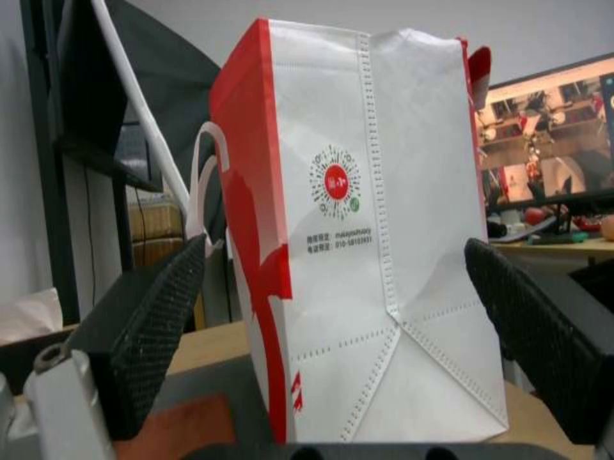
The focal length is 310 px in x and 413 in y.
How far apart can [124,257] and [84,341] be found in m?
1.49

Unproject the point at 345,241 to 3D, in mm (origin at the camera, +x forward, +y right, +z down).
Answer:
(258, 31, 8)

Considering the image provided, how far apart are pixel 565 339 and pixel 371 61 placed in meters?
0.23

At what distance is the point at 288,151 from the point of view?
23.8cm

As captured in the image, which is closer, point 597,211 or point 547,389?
point 547,389

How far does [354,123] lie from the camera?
0.26 m

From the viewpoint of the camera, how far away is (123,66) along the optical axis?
92.8 centimetres

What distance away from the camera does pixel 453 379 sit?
29.3 cm

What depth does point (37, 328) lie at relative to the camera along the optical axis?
677mm

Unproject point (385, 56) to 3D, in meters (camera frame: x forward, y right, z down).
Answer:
(0.272, 0.069, -0.114)

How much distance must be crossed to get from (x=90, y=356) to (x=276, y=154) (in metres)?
0.18

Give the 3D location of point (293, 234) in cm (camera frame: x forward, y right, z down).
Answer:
(24.1, -1.0, 0.3)

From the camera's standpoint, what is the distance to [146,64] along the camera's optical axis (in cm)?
97.8

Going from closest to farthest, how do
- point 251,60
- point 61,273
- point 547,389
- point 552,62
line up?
point 547,389 → point 251,60 → point 61,273 → point 552,62

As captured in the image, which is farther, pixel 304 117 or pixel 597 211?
pixel 597 211

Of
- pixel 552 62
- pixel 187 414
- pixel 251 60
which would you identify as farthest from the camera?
pixel 552 62

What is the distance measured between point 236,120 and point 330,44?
0.09m

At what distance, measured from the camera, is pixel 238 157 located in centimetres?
28.6

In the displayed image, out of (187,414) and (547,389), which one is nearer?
(547,389)

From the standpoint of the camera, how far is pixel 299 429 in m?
0.24

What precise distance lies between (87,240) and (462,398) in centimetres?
113.0

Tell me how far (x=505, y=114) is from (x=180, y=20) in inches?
84.72

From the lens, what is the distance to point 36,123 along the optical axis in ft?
2.77
